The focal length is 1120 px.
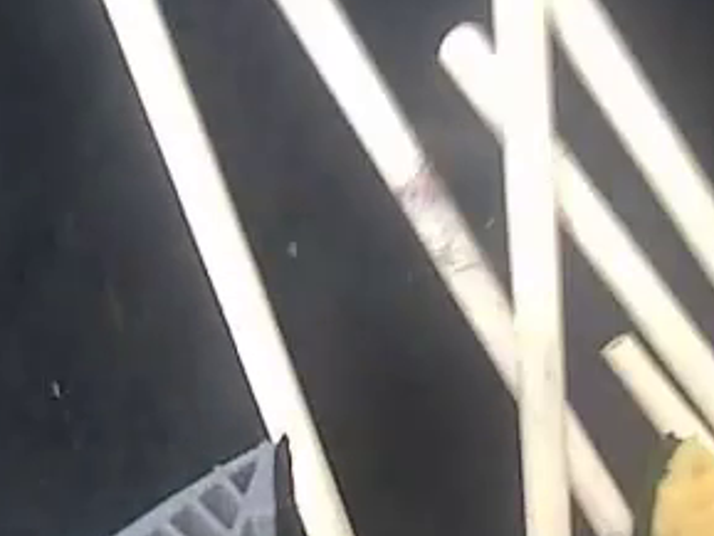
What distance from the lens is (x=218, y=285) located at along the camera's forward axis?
15.0cm

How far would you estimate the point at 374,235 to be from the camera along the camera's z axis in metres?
0.150

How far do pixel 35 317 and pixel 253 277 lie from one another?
0.095 feet

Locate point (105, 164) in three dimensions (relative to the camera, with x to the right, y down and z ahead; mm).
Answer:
(-33, -13, 148)

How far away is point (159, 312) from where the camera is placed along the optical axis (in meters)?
0.151

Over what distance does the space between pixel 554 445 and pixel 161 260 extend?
0.193 feet

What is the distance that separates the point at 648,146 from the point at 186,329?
0.066 metres

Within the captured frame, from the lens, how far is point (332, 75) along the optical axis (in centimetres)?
14.7

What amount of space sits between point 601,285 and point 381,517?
44 mm

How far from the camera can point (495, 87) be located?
0.483 feet

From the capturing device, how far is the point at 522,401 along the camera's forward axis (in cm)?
15.2

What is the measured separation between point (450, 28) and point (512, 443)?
0.185 feet

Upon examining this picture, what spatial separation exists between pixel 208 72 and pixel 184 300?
0.030m

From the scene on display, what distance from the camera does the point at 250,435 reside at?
153 mm

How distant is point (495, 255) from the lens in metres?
0.151

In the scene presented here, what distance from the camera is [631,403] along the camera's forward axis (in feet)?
0.502

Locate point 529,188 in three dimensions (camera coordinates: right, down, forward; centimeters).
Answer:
(2.3, -1.0, 14.8)

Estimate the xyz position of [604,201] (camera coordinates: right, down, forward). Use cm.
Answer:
(3.3, -0.9, 15.0)
